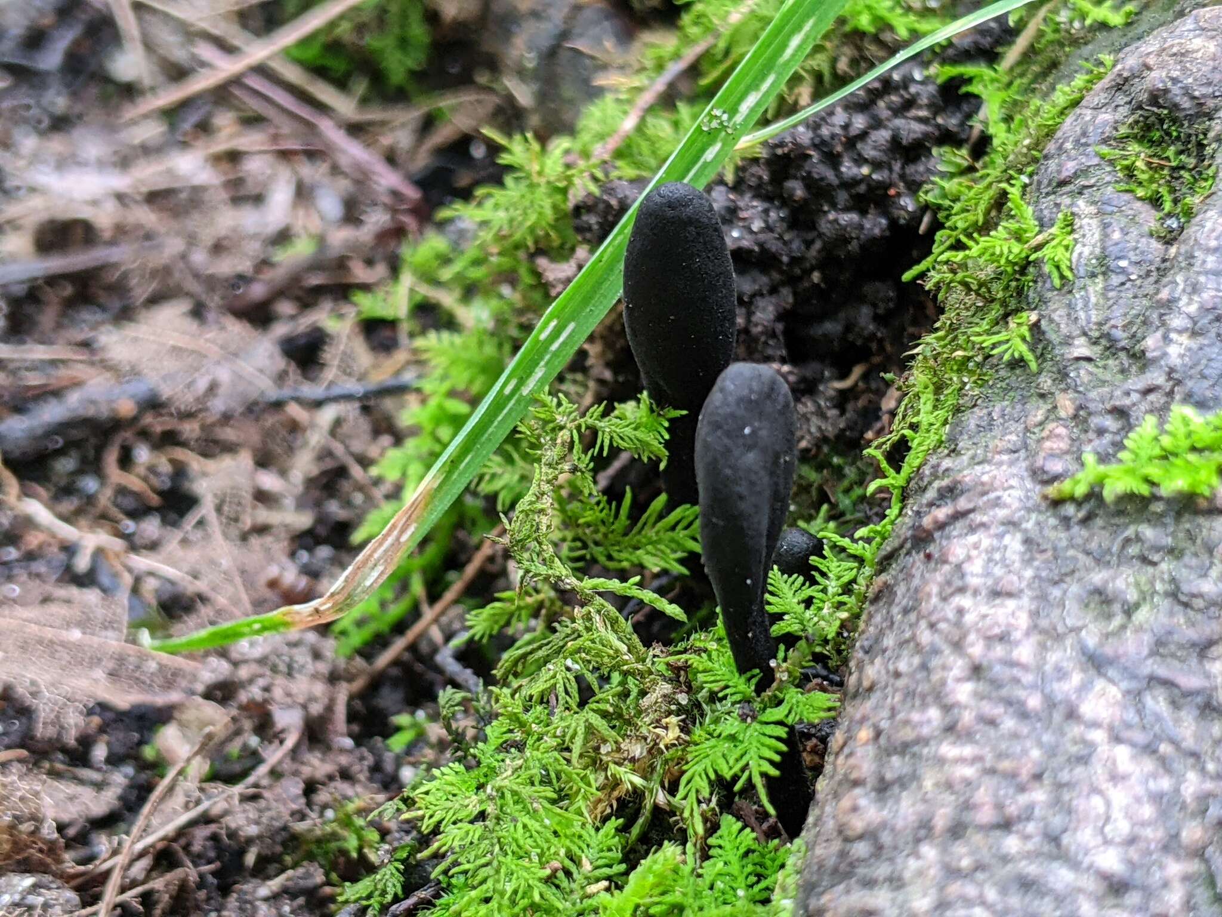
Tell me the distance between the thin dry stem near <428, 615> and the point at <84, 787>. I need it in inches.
1.7 in
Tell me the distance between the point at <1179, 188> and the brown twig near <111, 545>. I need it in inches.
5.0 in
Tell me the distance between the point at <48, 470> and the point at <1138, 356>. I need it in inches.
5.2 in
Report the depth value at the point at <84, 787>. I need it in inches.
5.4 in
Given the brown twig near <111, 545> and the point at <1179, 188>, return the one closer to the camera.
the point at <1179, 188>
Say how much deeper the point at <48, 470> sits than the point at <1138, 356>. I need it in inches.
2.2 in
